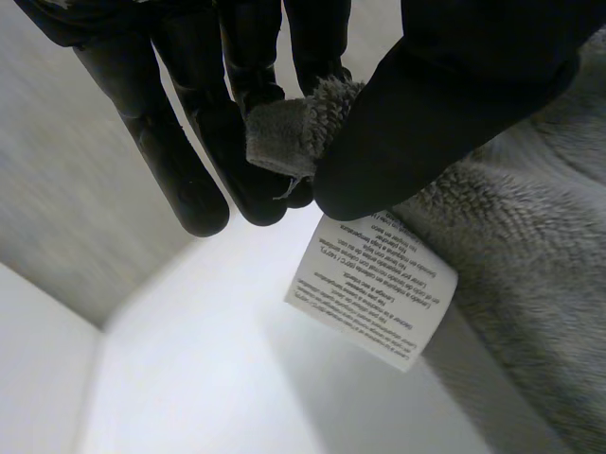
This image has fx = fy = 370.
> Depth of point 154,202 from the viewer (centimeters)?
59.7 cm
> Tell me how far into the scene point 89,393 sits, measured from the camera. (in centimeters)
48.1 cm
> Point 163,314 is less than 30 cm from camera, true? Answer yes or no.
No
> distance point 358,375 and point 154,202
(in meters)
0.462 m
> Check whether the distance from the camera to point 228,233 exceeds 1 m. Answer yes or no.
No
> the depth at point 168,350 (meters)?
0.439 m
